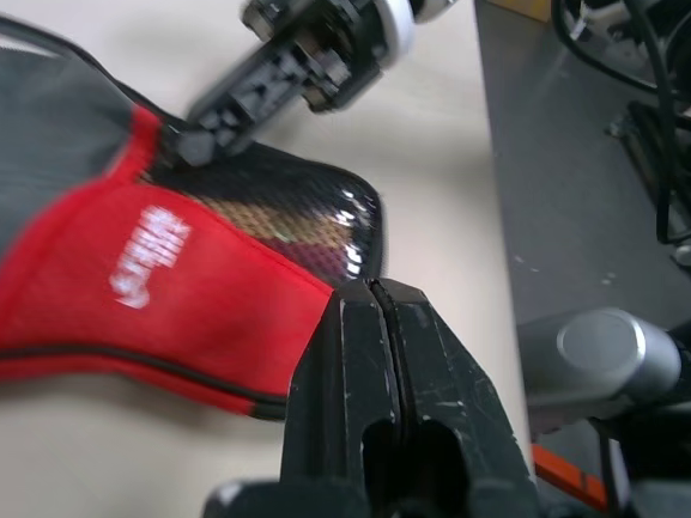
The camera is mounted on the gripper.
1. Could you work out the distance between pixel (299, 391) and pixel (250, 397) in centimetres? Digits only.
9.1
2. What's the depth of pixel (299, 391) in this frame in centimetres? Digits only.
6.8
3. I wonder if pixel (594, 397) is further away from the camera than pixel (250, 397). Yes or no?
Yes.
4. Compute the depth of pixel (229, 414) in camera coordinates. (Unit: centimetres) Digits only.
16.2
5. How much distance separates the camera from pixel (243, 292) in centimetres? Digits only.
16.3
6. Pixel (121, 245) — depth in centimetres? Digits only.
15.6
